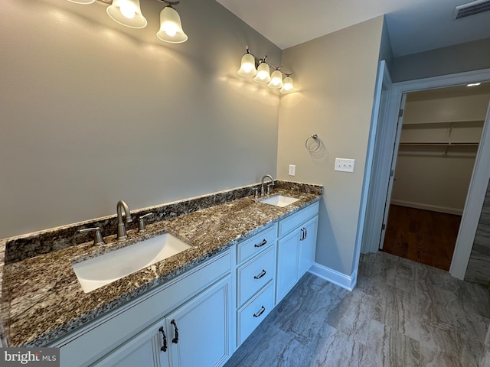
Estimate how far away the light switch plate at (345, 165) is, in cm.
184.0
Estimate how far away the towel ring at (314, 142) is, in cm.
198.9
